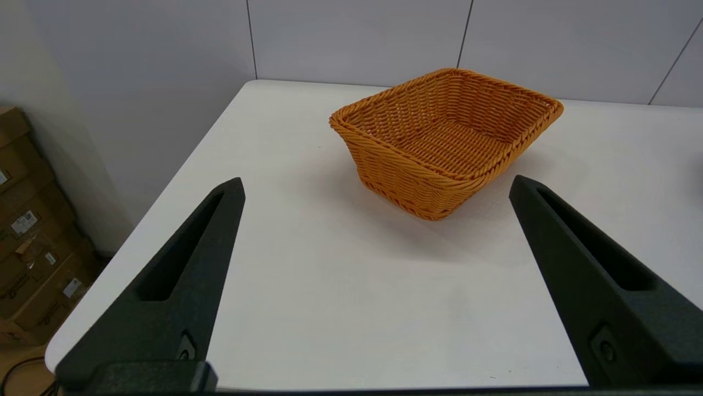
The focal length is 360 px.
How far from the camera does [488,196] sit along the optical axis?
463 mm

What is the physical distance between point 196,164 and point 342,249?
9.60 inches

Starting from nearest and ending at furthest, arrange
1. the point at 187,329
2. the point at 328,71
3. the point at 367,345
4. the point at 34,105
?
the point at 187,329, the point at 367,345, the point at 328,71, the point at 34,105

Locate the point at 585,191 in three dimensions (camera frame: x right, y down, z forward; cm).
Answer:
(31.4, -1.6, 48.3)

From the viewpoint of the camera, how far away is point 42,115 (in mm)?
810

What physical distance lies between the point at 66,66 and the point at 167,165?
0.898ft

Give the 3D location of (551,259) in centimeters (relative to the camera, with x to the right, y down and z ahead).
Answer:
(5.5, 1.6, 9.9)

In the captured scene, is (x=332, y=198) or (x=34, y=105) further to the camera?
(x=34, y=105)

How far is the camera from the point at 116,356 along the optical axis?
0.203 feet

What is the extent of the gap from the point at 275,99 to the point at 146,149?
0.421m

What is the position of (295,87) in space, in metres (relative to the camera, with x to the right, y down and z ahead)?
(-0.118, -0.222, 0.683)

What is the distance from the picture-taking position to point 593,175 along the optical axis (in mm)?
513

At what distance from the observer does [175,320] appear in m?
0.071

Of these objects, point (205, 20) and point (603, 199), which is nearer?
point (603, 199)

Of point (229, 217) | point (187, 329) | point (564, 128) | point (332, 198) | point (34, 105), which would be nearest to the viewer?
point (187, 329)

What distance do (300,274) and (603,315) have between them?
0.294 metres

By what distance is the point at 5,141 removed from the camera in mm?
819

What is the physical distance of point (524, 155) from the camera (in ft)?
1.790

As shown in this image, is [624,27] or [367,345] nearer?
[367,345]

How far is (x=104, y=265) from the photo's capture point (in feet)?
3.919

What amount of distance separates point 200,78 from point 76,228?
70.8 cm

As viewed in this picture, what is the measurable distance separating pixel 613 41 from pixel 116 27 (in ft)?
3.024

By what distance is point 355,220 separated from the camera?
41.2 cm
